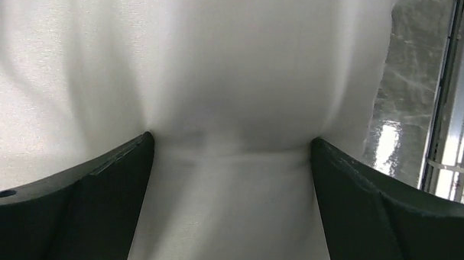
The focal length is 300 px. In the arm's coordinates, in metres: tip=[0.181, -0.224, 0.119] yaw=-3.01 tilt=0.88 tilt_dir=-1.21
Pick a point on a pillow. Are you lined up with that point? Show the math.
Pillow: at (244, 37)
Spot straight below the gripper: (231, 143)
Offset right in the image ≈ 0.008 m
Offset up in the image ≈ 0.051 m
Image right, in the arm's axes = (cos(yaw), sin(yaw)) = (cos(-3.01), sin(-3.01)) = (-0.991, -0.131)
Image up, in the arm's axes = (-sin(yaw), cos(yaw)) = (0.131, -0.991)
Move = offset right * image right + offset up * image up = 0.008 * (-0.991, -0.131) + 0.051 * (0.131, -0.991) = (-0.001, -0.052) m
Goal = tip + move = (0.181, -0.224) + (-0.001, -0.052) = (0.180, -0.276) m
Length of the move = sqrt((-0.001)^2 + (-0.052)^2) = 0.052 m
Lined up (within 0.02 m)? 0.052 >= 0.02, so no
